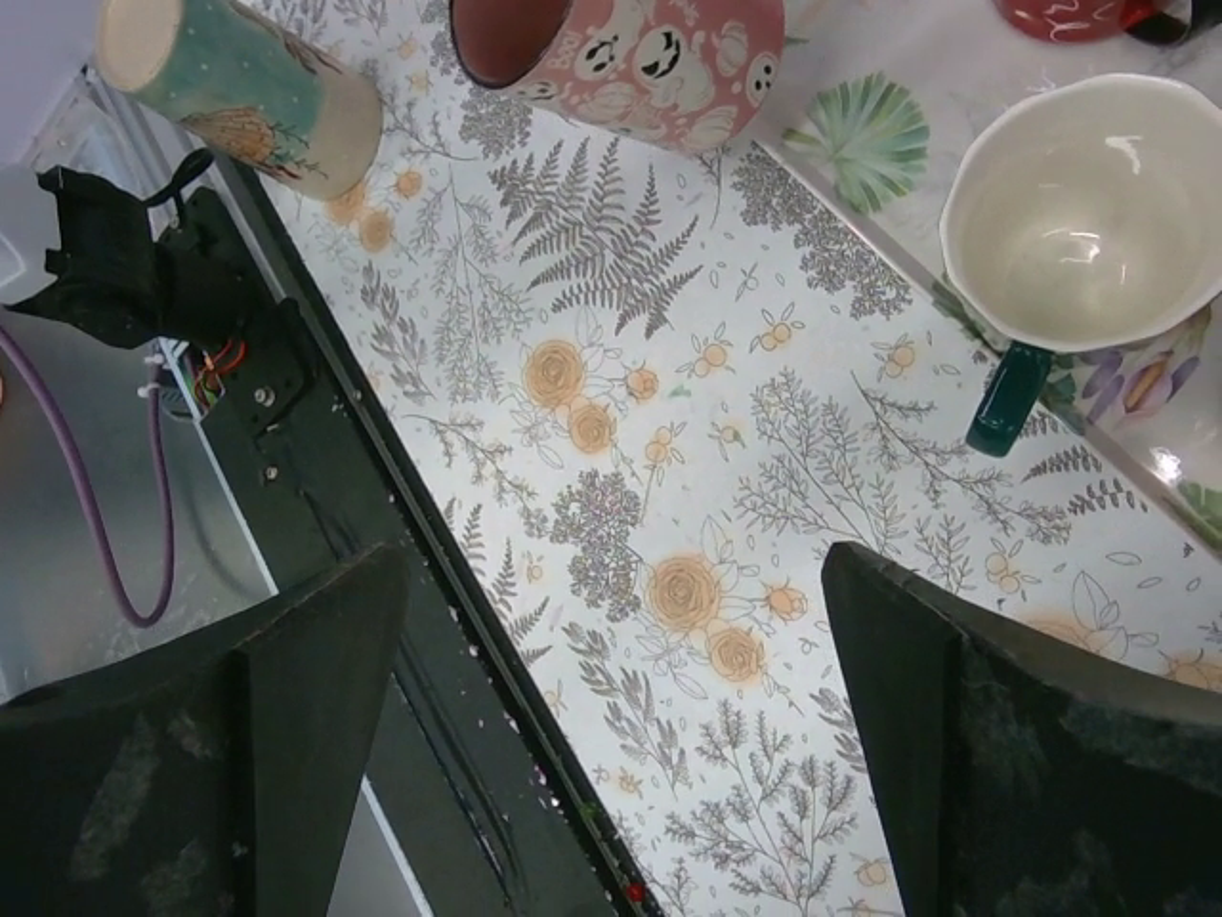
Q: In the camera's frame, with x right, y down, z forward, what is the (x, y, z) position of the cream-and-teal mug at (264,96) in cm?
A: (-20.7, -21.6, 43.2)
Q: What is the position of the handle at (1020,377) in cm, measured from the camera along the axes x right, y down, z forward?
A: (13.3, -3.0, 24.6)
